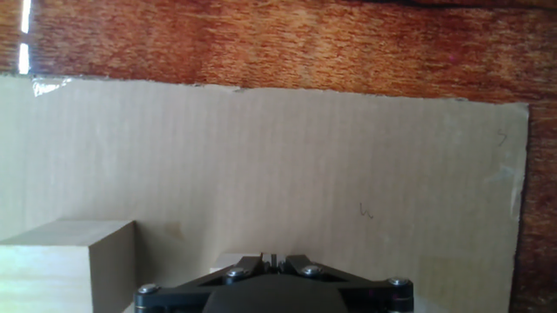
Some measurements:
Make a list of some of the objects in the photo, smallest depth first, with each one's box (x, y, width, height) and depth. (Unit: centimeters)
light wooden block: [0, 221, 137, 92]; 22.5 cm
brown cardboard sheet: [0, 77, 528, 236]; 26.8 cm

